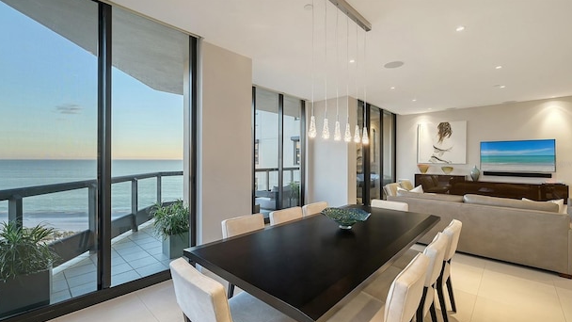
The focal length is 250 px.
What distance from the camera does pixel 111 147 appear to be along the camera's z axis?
2474 millimetres

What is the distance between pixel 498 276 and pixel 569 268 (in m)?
0.76

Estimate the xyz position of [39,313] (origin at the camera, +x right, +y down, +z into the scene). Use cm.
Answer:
(-209, 130, 207)

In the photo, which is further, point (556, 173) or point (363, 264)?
point (556, 173)

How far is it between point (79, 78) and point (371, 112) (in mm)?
6593

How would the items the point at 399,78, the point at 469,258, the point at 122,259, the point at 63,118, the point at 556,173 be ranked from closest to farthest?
the point at 63,118 → the point at 122,259 → the point at 469,258 → the point at 399,78 → the point at 556,173

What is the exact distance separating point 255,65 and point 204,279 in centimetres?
347

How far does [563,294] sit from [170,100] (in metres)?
4.80

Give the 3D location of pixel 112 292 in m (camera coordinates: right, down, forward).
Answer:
(-1.73, 1.31, 2.44)

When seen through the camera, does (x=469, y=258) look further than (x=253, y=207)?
No

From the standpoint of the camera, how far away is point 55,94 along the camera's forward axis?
7.19 feet

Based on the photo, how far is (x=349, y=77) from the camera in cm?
455

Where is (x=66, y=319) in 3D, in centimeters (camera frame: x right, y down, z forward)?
(-191, 138, 212)

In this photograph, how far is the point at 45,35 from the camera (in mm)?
2152

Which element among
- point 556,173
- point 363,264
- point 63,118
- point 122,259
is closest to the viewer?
point 363,264

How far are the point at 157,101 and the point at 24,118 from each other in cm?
112

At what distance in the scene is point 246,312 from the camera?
146 cm

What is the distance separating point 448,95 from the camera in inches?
229

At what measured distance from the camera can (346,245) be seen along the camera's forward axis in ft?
5.93

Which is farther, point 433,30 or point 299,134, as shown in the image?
point 299,134

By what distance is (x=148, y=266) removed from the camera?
2.81m

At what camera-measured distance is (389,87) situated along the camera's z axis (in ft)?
16.9

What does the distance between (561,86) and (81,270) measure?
8.26 m
